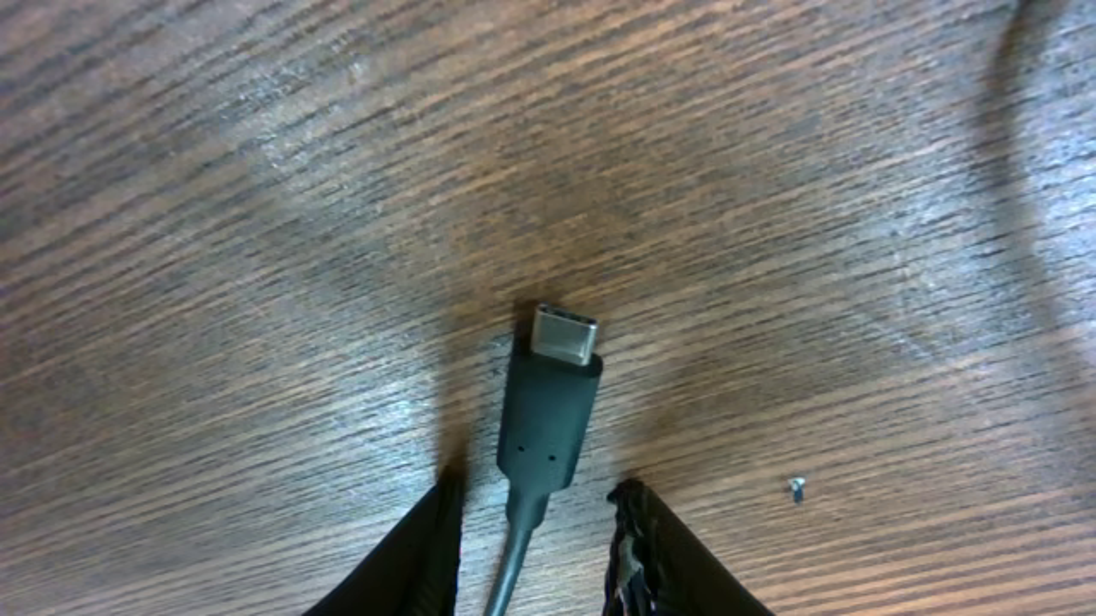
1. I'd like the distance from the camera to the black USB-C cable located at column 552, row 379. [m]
0.076
